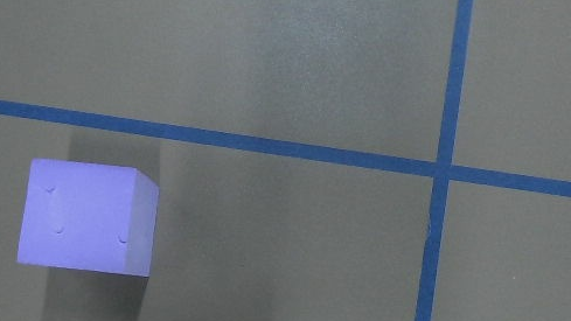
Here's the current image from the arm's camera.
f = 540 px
is the purple block thinner than 0.12 metres across
Yes or no? -> yes
What distance is the purple block from the camera at in m? -> 0.302
